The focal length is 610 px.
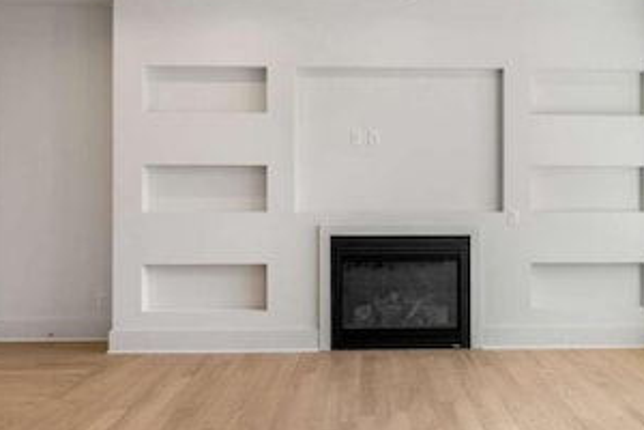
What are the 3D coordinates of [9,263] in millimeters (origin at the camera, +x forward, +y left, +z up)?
(5628, 2607, -395)

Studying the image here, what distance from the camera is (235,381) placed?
4.28 meters

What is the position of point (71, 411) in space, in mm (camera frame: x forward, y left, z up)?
(3809, 1410, -1125)

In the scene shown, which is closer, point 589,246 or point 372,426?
point 372,426

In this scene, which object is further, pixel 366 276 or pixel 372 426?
pixel 366 276

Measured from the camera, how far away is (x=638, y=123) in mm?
4745

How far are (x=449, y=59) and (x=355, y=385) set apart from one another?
2657 millimetres

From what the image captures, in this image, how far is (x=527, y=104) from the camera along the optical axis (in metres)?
4.85

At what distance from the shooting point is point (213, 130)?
505 centimetres

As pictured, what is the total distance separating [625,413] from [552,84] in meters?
2.74

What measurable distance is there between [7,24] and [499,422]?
5081 millimetres

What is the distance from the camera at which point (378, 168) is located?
5064 millimetres

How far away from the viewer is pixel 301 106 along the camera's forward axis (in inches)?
200

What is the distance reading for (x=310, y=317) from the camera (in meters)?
5.02

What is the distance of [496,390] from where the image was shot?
12.7ft

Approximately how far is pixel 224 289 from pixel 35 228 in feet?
5.76

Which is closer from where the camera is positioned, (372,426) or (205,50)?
(372,426)

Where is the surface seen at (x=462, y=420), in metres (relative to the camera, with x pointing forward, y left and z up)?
(3.38, -0.80, -1.13)

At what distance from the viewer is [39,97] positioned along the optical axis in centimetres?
557

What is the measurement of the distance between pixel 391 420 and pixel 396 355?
1377 mm

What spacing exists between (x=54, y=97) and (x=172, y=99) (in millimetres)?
1122
